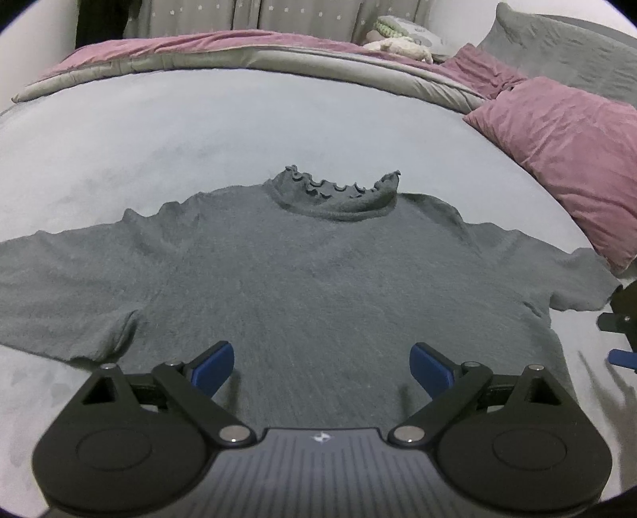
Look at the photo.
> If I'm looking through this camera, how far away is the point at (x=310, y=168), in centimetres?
35.0 cm
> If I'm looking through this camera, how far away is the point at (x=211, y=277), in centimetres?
20.9 cm
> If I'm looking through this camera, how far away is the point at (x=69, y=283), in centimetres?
18.4 cm
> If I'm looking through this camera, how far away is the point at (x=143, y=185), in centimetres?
28.0 cm
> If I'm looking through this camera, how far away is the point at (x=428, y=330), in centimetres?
21.5 cm
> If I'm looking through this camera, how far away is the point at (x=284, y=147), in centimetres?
37.8 cm
